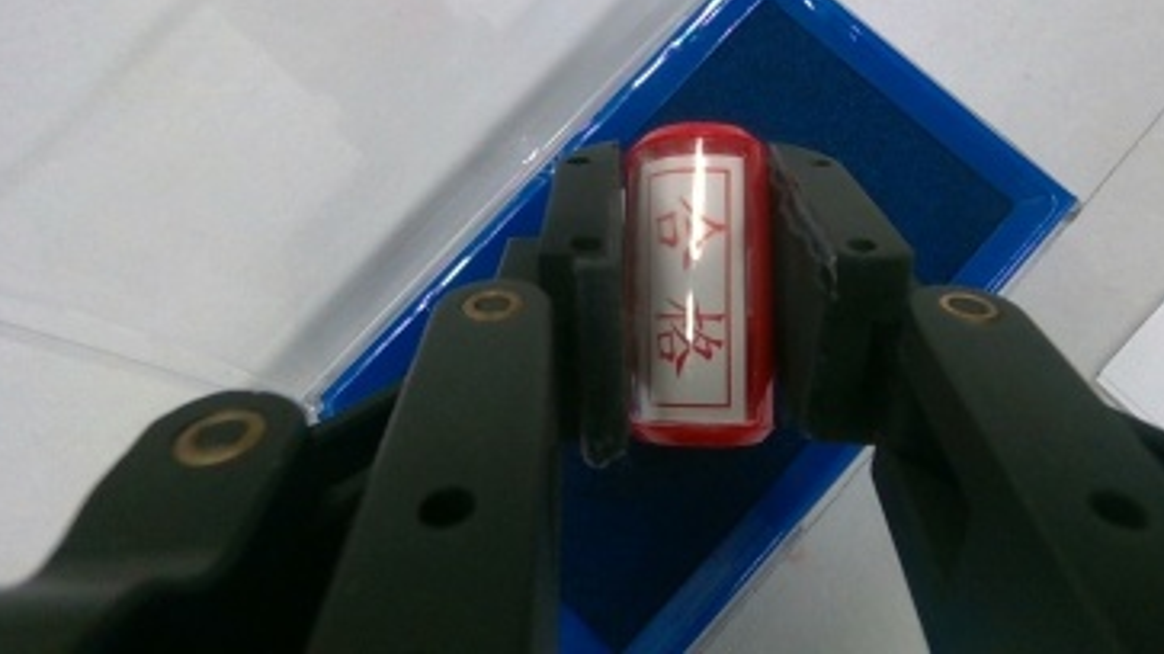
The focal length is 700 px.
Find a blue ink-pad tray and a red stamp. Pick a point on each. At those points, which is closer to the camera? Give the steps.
Blue ink-pad tray: pixel (912, 139), depth ≈ 14.0 cm
Red stamp: pixel (697, 306), depth ≈ 10.1 cm
Comparison: 10.1 < 14.0
Answer: red stamp
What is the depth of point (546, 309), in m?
0.080
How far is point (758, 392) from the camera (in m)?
0.102
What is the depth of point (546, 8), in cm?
16.1
